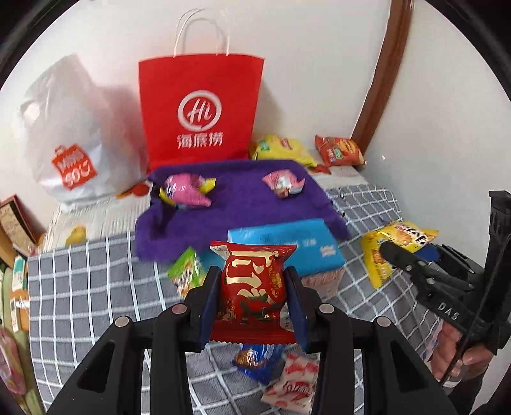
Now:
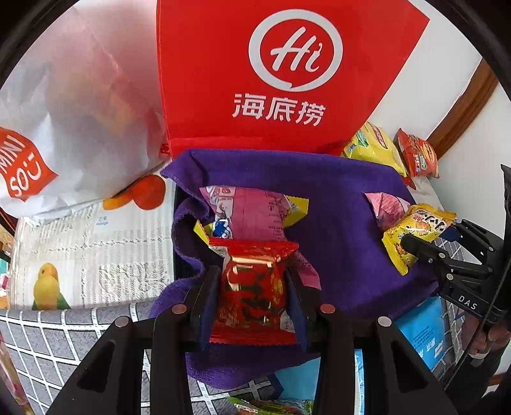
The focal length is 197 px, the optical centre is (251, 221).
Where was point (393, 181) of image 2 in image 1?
[291, 167]
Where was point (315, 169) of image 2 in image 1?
[228, 168]
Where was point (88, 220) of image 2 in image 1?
[107, 204]
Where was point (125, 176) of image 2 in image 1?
[129, 181]
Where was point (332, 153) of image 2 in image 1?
[239, 158]
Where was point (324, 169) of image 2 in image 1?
[234, 168]
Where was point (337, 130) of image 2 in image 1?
[235, 144]
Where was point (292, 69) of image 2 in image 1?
[199, 120]
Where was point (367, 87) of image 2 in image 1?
[241, 115]
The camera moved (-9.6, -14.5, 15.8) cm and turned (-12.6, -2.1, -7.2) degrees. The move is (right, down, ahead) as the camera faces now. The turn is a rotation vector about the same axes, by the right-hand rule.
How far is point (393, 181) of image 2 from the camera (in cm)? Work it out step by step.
In image 1: (291, 167)
Lens distortion: too large to triangulate
Estimated depth: about 25.3 cm
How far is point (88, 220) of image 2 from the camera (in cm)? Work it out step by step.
In image 1: (107, 204)
Lens distortion: too large to triangulate
Estimated depth: about 16.8 cm
